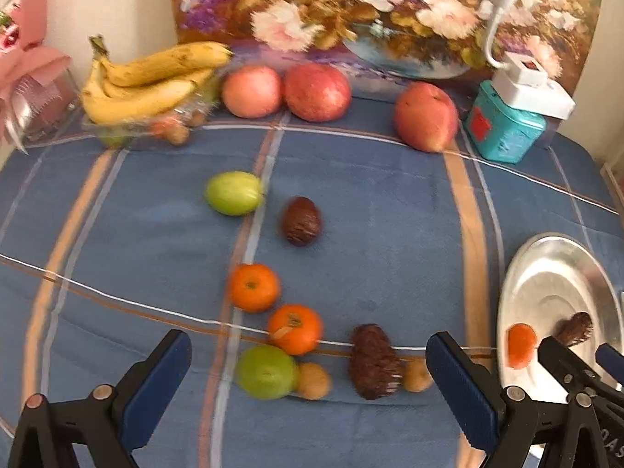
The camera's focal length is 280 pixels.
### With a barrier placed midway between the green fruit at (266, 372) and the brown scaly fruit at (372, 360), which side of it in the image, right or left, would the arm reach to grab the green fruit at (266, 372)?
left

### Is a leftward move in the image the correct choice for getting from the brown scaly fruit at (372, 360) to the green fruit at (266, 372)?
yes

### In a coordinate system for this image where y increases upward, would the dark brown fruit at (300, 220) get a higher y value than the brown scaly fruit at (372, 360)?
yes

